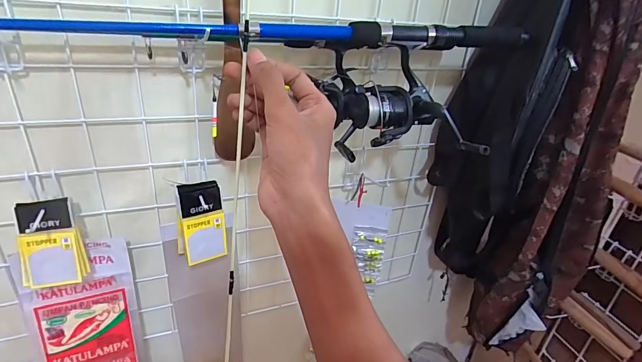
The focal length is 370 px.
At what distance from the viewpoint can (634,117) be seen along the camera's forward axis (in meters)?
0.588

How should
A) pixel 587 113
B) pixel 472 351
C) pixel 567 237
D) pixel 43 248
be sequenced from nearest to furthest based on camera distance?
pixel 43 248 < pixel 587 113 < pixel 567 237 < pixel 472 351

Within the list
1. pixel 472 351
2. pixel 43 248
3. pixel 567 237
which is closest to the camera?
pixel 43 248

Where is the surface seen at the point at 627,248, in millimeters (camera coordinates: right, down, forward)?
(492, 109, 589)

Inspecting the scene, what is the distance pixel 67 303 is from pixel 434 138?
56.6 cm

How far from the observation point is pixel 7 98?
1.236ft

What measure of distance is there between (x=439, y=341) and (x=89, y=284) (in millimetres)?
772

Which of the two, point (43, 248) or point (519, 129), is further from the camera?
point (519, 129)

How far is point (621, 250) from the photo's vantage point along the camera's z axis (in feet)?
1.965

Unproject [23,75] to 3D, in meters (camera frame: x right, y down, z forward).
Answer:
(-0.302, -0.107, 0.374)

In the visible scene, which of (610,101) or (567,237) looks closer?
(610,101)

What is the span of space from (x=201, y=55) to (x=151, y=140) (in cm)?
12.2

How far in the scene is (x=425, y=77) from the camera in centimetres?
54.7

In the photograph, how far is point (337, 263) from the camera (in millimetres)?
267

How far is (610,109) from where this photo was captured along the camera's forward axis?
1.665 feet

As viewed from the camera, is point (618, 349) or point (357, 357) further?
point (618, 349)

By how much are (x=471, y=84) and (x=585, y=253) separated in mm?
312

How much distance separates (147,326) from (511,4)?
2.314 ft

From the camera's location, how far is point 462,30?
426 mm

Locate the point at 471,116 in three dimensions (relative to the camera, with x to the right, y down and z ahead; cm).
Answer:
(21.5, -9.2, 52.6)

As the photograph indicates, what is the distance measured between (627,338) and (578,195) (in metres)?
0.263

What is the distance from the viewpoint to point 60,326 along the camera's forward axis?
466 millimetres

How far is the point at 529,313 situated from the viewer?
621 millimetres
